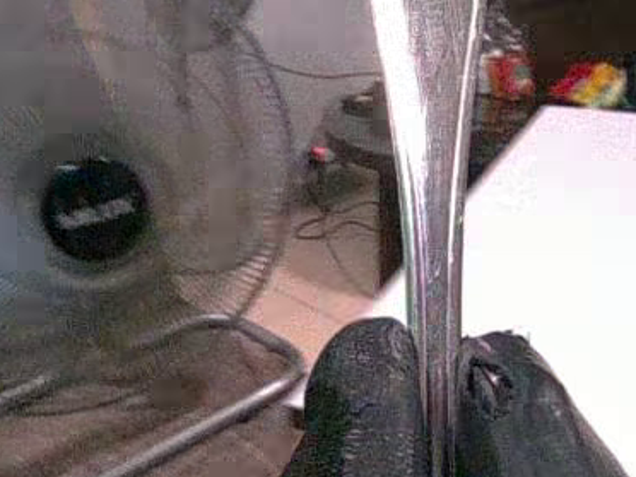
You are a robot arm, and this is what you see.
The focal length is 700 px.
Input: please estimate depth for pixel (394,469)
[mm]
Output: 63mm
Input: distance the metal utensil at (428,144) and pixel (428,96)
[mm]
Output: 8mm
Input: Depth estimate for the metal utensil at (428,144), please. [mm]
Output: 98mm
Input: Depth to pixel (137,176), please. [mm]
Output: 617mm
